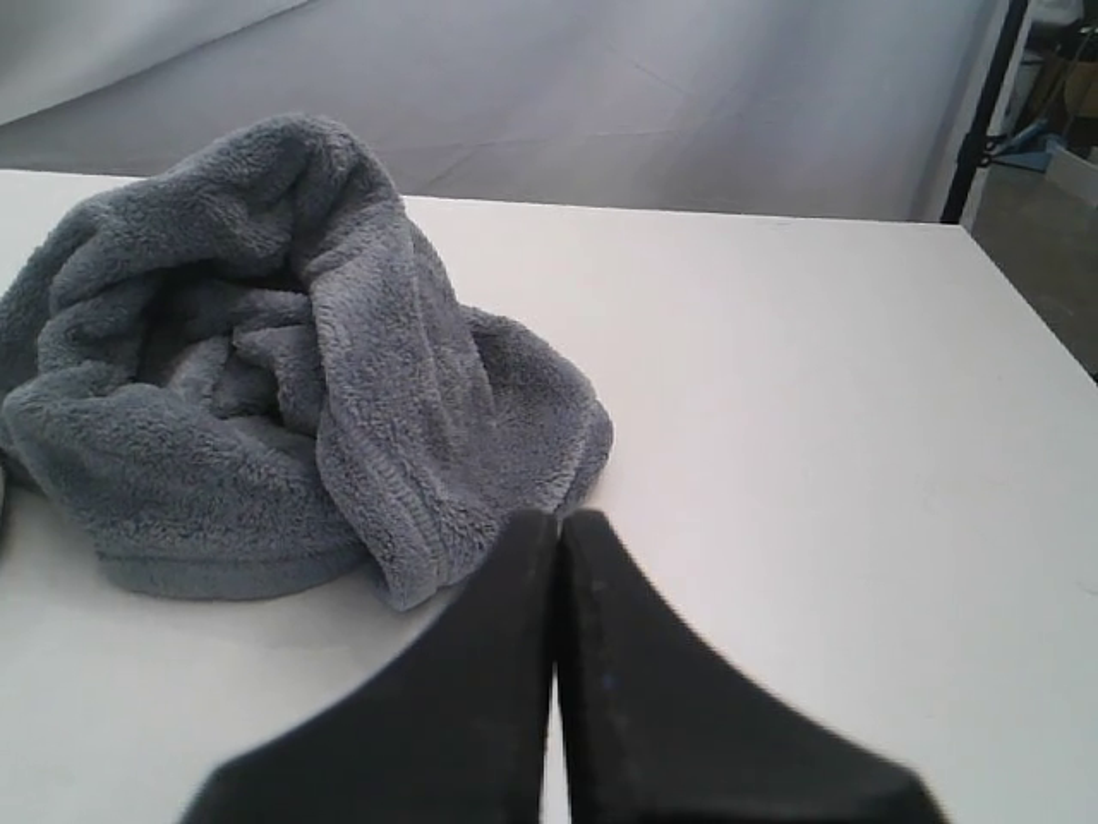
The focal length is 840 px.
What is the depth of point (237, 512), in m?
0.32
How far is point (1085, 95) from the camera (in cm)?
330.2
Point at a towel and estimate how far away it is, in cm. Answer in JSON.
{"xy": [259, 361], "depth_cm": 37.7}
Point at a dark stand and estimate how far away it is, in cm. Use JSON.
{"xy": [982, 107], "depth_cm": 103.9}
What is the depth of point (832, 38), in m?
1.05
